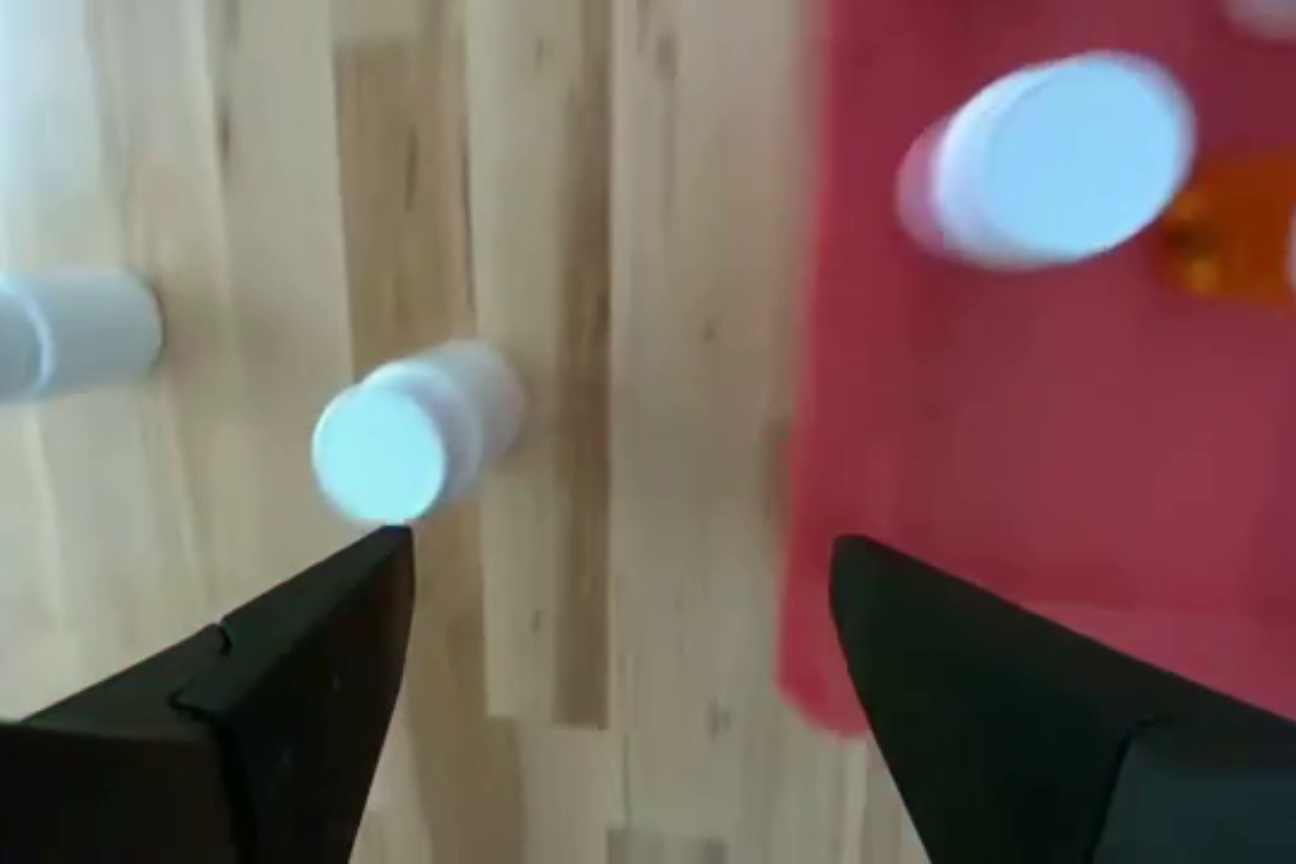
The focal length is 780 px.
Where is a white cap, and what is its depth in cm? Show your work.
Position in the image: (1064, 157)
Edge pixels: (1039, 65), (1085, 254)
Size in the image = sqrt((1085 - 1039)^2 + (254 - 65)^2) = 195 px
Real size: about 3.6 cm
Distance from the camera = focal length * real size / size in the image = 780 * 3.6 / 195 = 14.4 cm
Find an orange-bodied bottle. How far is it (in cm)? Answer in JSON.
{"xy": [1244, 219], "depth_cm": 16.6}
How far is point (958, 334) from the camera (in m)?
0.220
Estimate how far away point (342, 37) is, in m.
0.238
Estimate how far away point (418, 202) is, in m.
0.245
